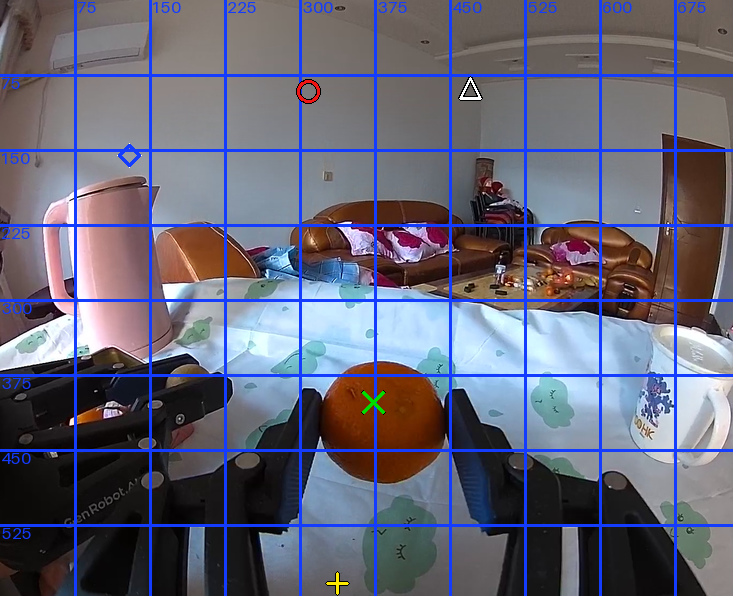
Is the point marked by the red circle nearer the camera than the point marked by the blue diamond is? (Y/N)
N
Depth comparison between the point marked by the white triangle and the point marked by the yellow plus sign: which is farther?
The point marked by the white triangle
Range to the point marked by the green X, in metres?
0.11 metres
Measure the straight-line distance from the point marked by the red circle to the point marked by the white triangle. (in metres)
2.61 metres
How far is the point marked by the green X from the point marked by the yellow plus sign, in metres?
0.12 metres
